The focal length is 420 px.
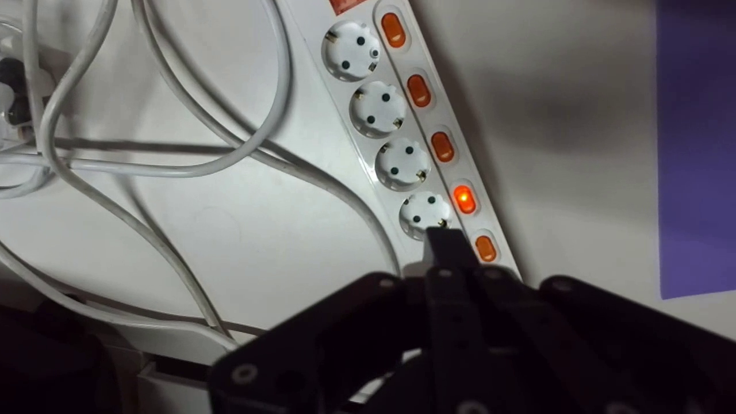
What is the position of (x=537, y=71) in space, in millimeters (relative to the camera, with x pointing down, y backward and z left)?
(-101, -311, -123)

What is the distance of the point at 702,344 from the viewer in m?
0.097

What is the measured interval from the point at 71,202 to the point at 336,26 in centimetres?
28.0

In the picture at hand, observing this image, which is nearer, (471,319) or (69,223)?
(471,319)

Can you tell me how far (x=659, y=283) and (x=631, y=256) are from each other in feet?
0.119

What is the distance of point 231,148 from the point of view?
0.346 m

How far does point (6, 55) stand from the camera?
31.4cm

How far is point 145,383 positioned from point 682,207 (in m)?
0.508

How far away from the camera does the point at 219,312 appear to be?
0.395m

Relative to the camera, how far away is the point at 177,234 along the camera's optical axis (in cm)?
37.4

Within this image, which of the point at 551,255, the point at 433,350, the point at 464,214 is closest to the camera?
the point at 433,350

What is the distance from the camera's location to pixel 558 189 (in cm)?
33.7

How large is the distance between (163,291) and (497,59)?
0.350 metres

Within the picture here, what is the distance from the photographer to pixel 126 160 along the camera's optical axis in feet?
1.168

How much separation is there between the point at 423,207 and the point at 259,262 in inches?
6.19

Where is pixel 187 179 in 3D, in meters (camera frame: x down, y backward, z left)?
(-0.025, -0.357, 0.154)

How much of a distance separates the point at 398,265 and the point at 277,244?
0.107m

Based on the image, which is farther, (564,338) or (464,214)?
(464,214)

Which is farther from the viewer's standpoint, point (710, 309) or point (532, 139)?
point (710, 309)

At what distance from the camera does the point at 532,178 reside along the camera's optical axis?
33.6 cm

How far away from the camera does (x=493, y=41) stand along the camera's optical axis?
30.7cm

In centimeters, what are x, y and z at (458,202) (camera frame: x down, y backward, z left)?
(-0.5, -30.7, -6.4)

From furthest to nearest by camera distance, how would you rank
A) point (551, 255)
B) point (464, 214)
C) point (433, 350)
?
point (551, 255), point (464, 214), point (433, 350)
